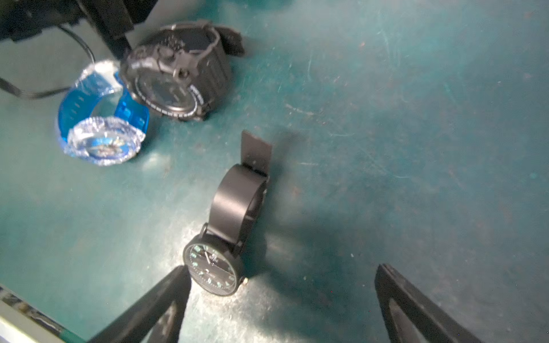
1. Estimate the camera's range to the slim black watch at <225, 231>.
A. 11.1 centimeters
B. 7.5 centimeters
A
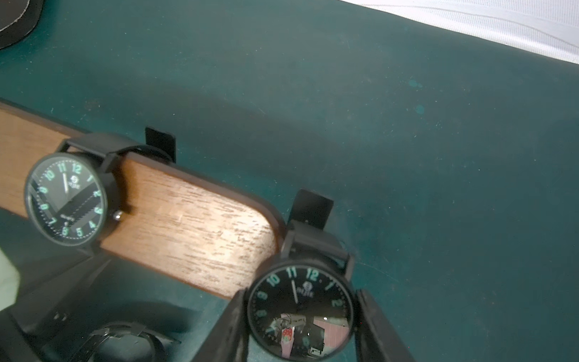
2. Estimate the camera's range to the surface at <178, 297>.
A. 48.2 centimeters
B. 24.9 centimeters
B
